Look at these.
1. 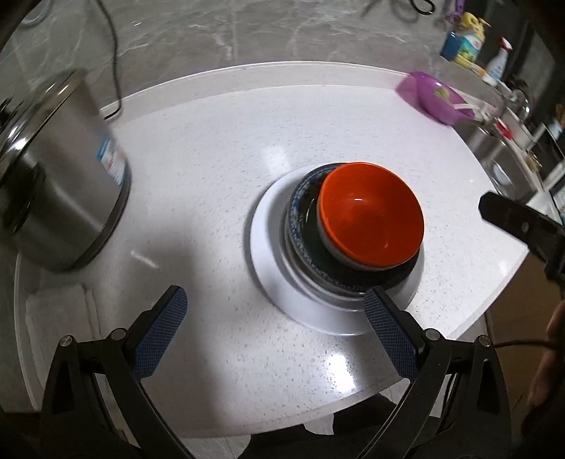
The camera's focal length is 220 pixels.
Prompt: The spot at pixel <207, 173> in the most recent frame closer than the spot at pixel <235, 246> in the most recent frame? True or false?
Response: false

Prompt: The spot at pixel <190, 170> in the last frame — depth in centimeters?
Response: roughly 25.2 centimetres

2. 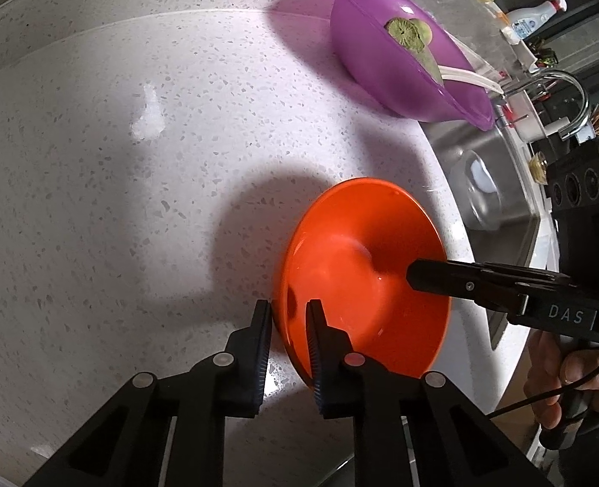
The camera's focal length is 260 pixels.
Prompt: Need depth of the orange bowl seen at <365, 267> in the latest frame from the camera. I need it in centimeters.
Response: roughly 17.8 centimetres

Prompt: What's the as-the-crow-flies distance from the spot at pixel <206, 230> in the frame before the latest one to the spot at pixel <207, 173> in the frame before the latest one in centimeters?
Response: roughly 7.8 centimetres

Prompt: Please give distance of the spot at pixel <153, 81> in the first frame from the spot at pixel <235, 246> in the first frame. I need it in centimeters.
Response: roughly 34.8 centimetres

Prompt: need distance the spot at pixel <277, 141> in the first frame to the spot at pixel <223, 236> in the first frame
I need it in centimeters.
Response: roughly 15.3 centimetres

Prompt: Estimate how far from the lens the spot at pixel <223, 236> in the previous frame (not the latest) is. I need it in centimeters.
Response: roughly 21.6 centimetres

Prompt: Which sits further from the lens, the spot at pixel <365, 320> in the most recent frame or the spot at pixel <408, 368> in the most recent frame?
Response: the spot at pixel <365, 320> in the most recent frame

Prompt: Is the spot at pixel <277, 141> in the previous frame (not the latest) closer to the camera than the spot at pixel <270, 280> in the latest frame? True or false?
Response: false

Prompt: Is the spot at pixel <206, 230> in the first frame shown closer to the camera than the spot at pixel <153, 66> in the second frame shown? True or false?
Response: false

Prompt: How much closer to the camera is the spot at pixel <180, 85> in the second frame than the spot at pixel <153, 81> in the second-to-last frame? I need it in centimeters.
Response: 11.2 centimetres

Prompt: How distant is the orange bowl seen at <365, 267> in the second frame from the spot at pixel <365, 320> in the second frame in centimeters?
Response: roughly 3.7 centimetres

